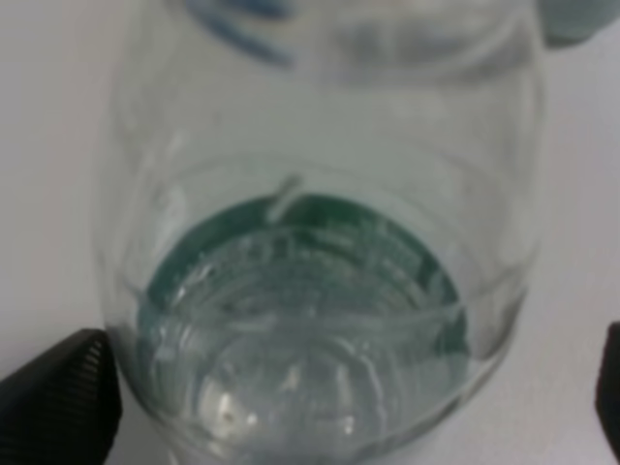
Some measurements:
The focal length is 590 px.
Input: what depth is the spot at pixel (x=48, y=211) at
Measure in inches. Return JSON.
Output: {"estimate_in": 7}
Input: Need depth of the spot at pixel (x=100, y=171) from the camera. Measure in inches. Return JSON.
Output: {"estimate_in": 7}
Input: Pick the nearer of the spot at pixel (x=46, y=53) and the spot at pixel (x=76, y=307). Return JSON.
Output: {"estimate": "spot at pixel (x=76, y=307)"}
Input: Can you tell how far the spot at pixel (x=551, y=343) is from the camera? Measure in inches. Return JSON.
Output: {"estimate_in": 6}
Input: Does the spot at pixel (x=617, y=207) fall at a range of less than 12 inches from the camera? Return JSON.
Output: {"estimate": true}
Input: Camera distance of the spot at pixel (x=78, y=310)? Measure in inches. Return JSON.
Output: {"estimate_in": 6}
